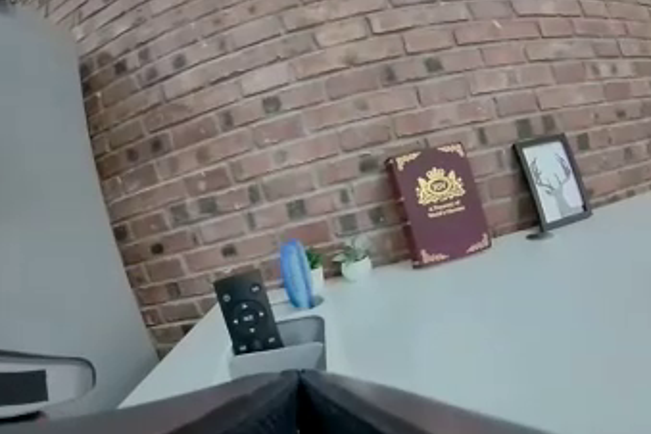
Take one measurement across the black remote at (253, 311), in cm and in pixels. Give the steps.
Actual span ≈ 4.1 cm
Edges: (225, 321), (269, 306)
Span in pixels = √((269 - 225)² + (321 - 306)²) = 46 px
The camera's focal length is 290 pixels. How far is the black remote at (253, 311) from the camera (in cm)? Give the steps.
Distance from the camera = focal length · actual span / span in pixels = 290 · 4.1 / 46 = 25.8 cm
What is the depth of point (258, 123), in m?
0.622
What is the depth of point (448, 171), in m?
0.538
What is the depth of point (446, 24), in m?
0.540
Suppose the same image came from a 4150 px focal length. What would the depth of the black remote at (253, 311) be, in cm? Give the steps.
Distance from the camera = focal length · actual span / span in pixels = 4150 · 4.1 / 46 = 369.9 cm
